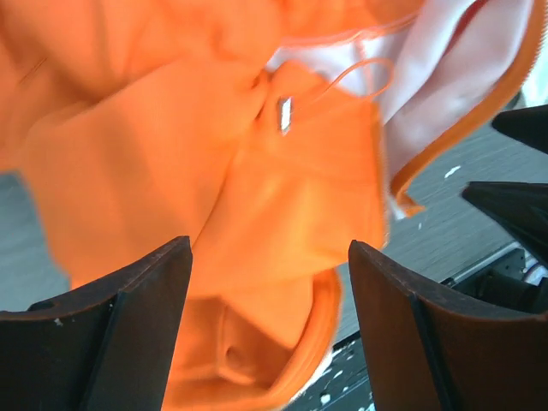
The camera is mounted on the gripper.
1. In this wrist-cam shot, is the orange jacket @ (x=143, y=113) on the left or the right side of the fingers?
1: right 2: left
2: left
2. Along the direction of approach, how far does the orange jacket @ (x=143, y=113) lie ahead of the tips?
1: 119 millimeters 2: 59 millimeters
2: 59 millimeters
